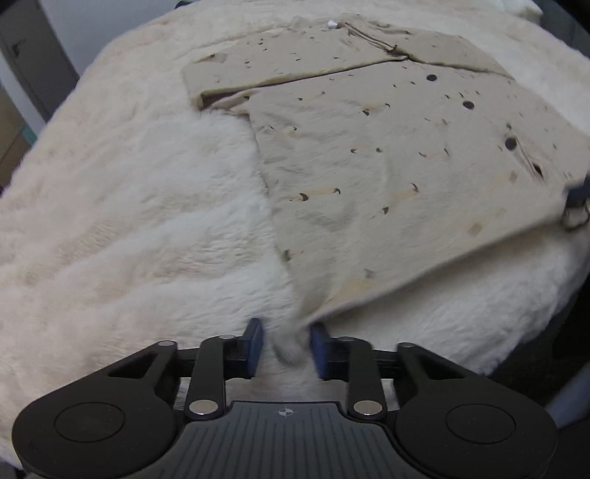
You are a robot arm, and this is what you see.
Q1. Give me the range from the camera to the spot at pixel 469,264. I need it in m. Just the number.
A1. 0.168

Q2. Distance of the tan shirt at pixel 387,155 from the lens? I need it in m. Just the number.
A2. 0.221

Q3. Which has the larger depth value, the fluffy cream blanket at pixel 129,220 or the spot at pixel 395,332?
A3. fluffy cream blanket at pixel 129,220

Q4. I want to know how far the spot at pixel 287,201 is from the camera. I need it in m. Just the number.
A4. 0.210

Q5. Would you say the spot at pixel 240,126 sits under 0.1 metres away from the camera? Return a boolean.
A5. false

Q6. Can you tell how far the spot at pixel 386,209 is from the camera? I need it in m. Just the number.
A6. 0.194

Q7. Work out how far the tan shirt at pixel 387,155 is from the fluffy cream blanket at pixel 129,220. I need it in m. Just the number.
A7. 0.238

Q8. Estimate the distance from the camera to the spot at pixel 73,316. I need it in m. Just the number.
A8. 0.176

